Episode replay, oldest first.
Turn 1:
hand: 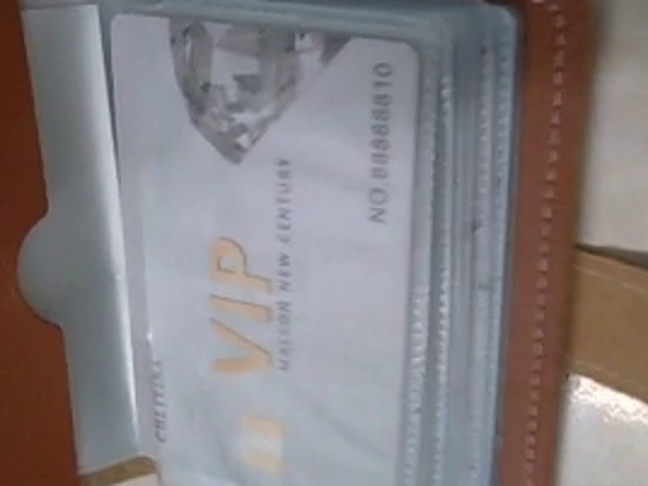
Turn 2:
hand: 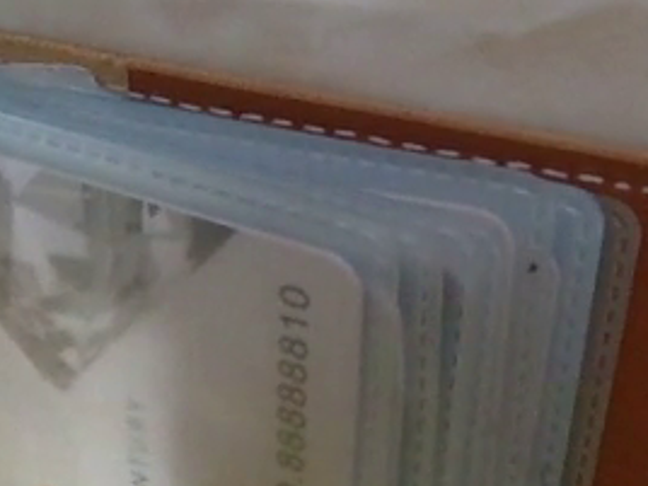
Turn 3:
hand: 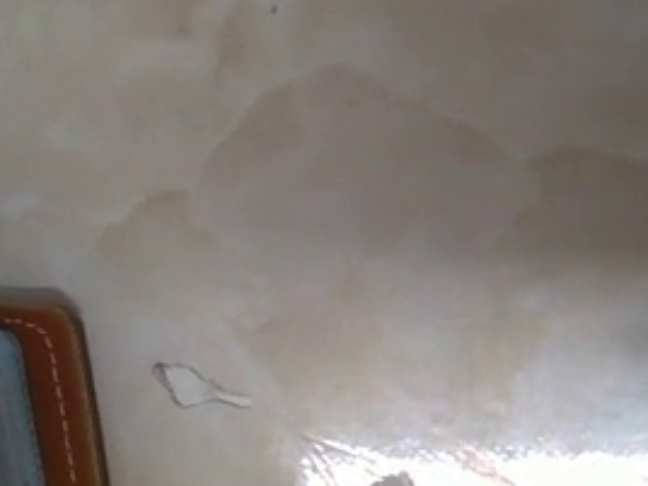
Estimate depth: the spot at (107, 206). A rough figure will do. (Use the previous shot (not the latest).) Around 8 centimetres
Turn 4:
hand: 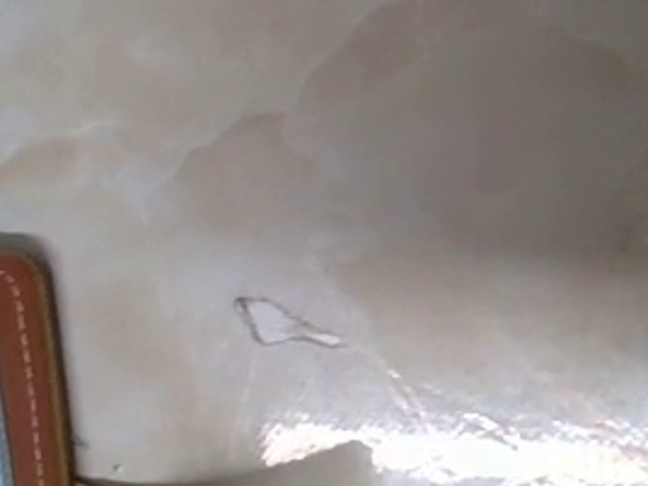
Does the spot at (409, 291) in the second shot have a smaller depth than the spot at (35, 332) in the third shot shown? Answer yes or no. Yes
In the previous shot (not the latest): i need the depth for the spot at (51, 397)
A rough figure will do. Around 16 centimetres
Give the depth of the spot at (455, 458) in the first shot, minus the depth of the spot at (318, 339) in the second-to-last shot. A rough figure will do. 3 centimetres
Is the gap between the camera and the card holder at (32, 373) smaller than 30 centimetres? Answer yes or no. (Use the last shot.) Yes
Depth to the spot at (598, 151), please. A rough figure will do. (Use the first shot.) Around 15 centimetres
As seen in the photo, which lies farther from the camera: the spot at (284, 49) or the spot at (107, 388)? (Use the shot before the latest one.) The spot at (107, 388)
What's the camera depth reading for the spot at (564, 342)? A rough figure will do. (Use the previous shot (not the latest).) Around 12 centimetres
